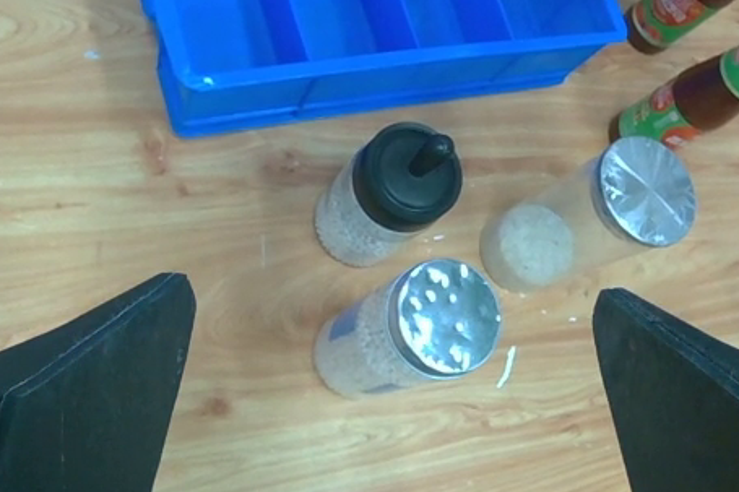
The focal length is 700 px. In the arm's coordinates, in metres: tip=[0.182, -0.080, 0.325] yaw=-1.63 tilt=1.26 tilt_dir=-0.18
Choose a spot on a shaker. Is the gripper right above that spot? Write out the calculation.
Shaker: at (416, 336)
Spot straight below the gripper: (206, 407)
Gap right in the image ≈ 0.077 m
Gap up in the image ≈ 0.026 m
Image right, in the arm's axes = (cos(yaw), sin(yaw)) = (cos(-1.63), sin(-1.63)) = (-0.059, -0.998)
Image up, in the arm's axes = (-sin(yaw), cos(yaw)) = (0.998, -0.059)
Move = gap right · image right + gap up · image up = 0.077 · (-0.059, -0.998) + 0.026 · (0.998, -0.059) = (0.021, -0.078) m
Target = tip + move = (0.182, -0.080) + (0.021, -0.078) = (0.203, -0.158) m
Length of the move = √(0.021² + (-0.078)²) = 0.081 m
Lined up (within 0.02 m)? 0.081 ≥ 0.02, so no
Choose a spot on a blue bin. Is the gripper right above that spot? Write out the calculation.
Blue bin: at (330, 4)
Spot straight below the gripper: (206, 407)
Gap right in the image ≈ 0.059 m
Gap up in the image ≈ 0.307 m
Image right, in the arm's axes = (cos(yaw), sin(yaw)) = (cos(-1.63), sin(-1.63)) = (-0.059, -0.998)
Image up, in the arm's axes = (-sin(yaw), cos(yaw)) = (0.998, -0.059)
Move = gap right · image right + gap up · image up = 0.059 · (-0.059, -0.998) + 0.307 · (0.998, -0.059) = (0.303, -0.077) m
Target = tip + move = (0.182, -0.080) + (0.303, -0.077) = (0.485, -0.157) m
Length of the move = √(0.303² + (-0.077)²) = 0.313 m
Lined up (within 0.02 m)? 0.313 ≥ 0.02, so no
